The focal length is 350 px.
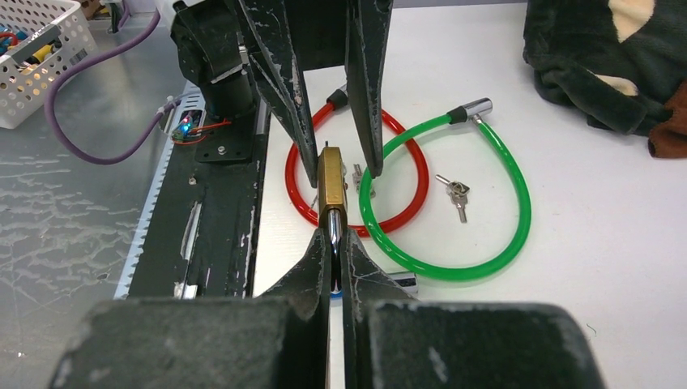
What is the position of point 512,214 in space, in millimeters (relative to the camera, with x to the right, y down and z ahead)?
(187, 20, 382)

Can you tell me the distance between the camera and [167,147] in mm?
453

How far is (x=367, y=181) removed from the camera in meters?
0.38

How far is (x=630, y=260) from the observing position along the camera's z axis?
0.35m

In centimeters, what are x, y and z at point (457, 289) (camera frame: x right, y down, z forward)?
(11.0, 9.0, 33.3)

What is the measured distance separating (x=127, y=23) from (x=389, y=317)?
0.81 metres

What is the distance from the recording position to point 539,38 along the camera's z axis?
0.49m

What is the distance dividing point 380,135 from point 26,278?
0.39 m

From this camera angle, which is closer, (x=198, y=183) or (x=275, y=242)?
(x=275, y=242)

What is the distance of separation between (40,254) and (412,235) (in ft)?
1.28

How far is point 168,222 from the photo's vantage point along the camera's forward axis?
0.38 meters

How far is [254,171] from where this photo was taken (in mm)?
425

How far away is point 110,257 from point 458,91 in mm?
488

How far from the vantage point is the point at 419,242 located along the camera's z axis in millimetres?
364

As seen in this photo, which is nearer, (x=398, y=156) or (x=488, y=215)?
(x=488, y=215)

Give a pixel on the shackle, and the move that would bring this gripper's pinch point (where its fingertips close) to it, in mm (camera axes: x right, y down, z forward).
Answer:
(334, 235), offset (-1, -2, -18)

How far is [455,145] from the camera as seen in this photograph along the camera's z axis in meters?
0.45

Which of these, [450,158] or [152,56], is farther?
[152,56]
